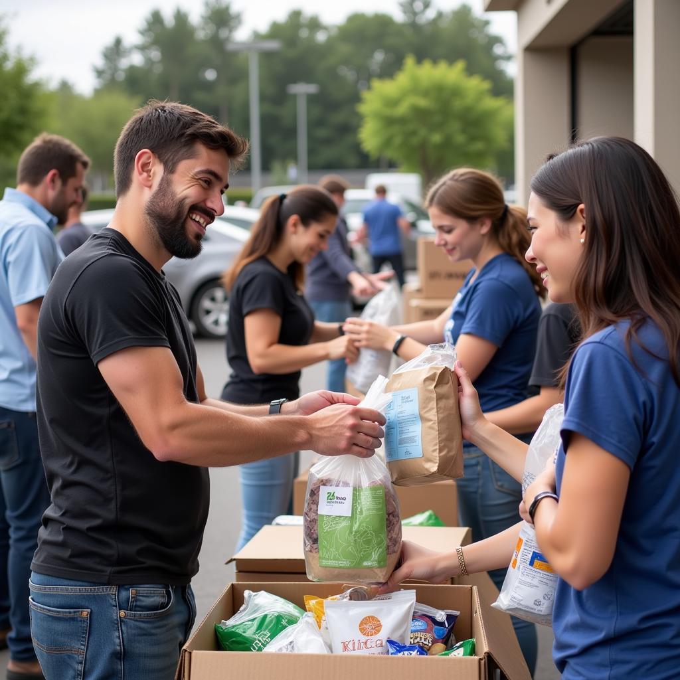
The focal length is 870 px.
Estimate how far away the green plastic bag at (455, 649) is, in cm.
201.4
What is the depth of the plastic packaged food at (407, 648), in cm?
191.6
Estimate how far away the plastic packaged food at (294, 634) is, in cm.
198.3
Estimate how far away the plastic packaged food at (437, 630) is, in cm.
213.5
